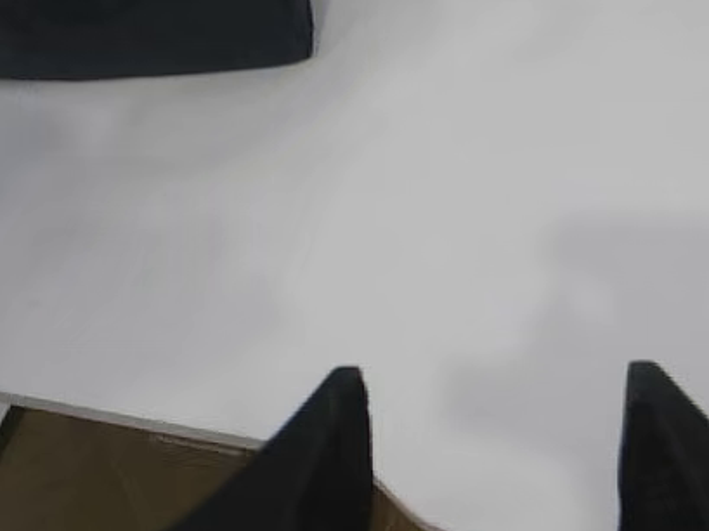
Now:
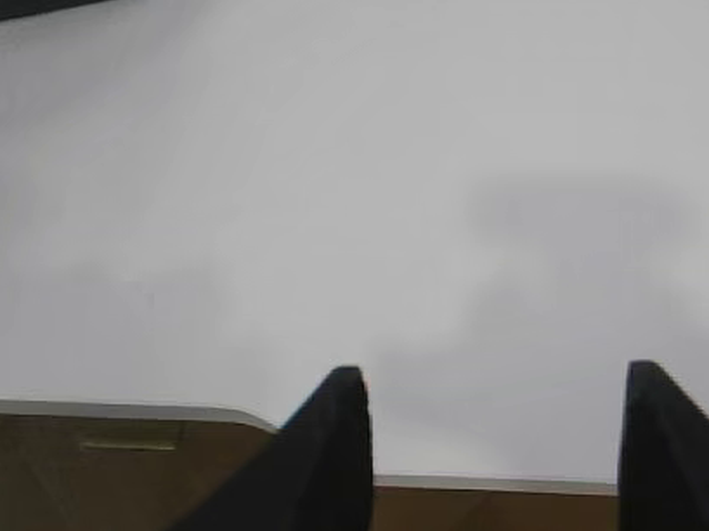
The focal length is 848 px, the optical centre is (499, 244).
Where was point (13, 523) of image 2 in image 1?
[84, 504]
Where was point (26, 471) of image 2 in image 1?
[103, 457]
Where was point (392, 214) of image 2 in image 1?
[500, 294]
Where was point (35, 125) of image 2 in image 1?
[198, 173]
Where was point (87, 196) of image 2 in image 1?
[237, 243]
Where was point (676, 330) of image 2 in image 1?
out of view
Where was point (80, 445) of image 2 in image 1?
[155, 439]
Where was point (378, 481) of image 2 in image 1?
out of view
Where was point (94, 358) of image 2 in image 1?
[229, 391]
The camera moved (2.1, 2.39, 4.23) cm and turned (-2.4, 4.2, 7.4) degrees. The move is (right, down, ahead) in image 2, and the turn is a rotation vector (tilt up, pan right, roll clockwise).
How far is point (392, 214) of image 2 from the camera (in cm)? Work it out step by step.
In image 1: (500, 294)
Lens distortion: small
Without the rotation = (500, 294) rotated by (2.4, -4.2, -7.4) degrees = (442, 262)
Shift in x = 442 - 392 = 50 px
Pixels from centre = 442 - 499 = -57 px
Depth = (focal length * move right - pixels from centre * move ahead) / shift = (848 * 2.1 - (-57) * 4.23) / 50 = (1780.8 - (-241.11)) / 50 = 2021.91 / 50 = 40.4 cm
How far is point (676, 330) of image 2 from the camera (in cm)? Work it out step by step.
In image 1: out of view, so can't triangulate
Depth by eye ~ 37.7 cm
